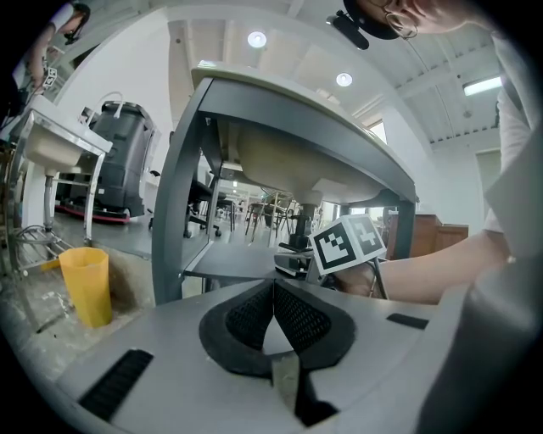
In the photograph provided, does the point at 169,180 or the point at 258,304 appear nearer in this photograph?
the point at 258,304

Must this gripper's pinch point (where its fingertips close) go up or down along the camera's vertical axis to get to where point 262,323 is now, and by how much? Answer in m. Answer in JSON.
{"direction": "down", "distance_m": 0.030}

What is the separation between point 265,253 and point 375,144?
0.434 metres

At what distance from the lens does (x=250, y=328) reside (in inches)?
2.79

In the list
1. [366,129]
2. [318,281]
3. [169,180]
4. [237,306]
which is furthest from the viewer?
[366,129]

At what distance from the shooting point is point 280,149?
0.764ft

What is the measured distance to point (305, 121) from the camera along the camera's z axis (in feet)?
0.575

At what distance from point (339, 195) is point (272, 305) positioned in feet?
1.249

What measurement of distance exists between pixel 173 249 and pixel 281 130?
0.227 metres

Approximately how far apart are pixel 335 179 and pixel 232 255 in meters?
0.344

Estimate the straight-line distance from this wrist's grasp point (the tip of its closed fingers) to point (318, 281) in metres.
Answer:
0.098

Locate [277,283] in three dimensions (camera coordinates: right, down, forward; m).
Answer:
(0.003, 0.053, 0.095)

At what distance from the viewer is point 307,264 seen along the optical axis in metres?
0.207

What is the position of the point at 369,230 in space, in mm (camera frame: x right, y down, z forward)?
(132, 18, 151)

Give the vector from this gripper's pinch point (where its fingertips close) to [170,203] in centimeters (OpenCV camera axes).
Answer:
(-13.0, -6.9, 1.8)

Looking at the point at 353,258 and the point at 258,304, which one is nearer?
the point at 258,304

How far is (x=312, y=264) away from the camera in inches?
7.31

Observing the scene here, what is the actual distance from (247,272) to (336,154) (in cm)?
28.4

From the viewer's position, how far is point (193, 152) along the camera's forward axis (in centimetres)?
16.0

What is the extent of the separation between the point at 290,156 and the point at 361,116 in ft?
19.671

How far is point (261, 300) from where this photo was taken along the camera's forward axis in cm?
8.4

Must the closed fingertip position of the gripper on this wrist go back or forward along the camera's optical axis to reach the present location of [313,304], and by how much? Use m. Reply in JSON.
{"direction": "back", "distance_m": 0.045}

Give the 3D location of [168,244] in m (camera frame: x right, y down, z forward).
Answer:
(-0.131, 0.035, 0.133)

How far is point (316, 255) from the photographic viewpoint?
0.177 metres

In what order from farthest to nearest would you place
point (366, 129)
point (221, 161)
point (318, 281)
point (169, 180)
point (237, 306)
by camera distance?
point (221, 161) > point (366, 129) > point (318, 281) > point (169, 180) > point (237, 306)

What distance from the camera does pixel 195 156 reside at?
173 millimetres

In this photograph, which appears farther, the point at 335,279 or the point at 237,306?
the point at 335,279
